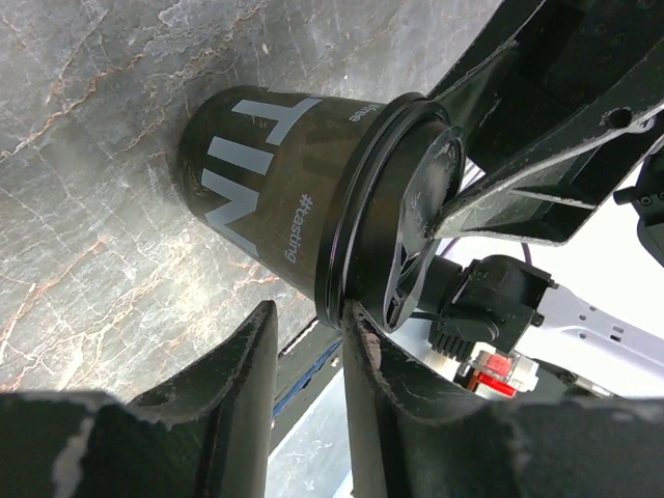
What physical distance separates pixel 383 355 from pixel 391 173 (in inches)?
2.44

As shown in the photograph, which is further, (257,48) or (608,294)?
(608,294)

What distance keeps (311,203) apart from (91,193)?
0.085 meters

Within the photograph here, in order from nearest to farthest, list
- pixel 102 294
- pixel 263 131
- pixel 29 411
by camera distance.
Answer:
pixel 29 411
pixel 263 131
pixel 102 294

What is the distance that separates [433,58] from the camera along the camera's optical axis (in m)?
0.381

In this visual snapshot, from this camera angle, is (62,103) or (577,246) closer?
(62,103)

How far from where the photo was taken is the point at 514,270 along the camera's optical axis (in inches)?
17.65

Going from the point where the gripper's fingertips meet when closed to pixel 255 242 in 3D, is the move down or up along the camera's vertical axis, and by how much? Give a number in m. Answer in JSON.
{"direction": "up", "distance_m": 0.022}

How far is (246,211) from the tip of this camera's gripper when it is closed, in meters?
0.042

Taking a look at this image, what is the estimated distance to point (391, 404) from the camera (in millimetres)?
66

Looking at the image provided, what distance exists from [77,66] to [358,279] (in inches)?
4.45

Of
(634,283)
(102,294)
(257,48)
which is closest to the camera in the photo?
(102,294)

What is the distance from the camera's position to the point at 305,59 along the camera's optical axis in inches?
9.39

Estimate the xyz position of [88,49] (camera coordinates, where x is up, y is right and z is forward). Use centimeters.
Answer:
(6.5, -7.9, 14.1)

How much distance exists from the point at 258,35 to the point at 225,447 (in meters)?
0.189

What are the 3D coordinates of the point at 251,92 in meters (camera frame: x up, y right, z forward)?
(0.065, -0.034, 0.185)

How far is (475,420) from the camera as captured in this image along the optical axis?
37 mm

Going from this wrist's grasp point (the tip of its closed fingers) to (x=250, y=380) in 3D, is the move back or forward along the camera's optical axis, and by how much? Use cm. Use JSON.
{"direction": "back", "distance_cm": 6.6}

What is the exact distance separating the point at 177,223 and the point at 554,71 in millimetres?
187

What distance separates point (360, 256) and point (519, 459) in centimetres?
10.8

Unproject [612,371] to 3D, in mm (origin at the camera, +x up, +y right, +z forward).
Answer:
(-107, 245, 399)

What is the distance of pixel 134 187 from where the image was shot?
17.7cm

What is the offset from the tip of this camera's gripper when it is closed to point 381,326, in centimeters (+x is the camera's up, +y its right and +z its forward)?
(-0.7, 2.5, 0.3)

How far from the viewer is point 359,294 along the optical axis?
0.469ft

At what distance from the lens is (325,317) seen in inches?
5.88

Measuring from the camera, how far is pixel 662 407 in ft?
0.111

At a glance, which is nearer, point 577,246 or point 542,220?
point 542,220
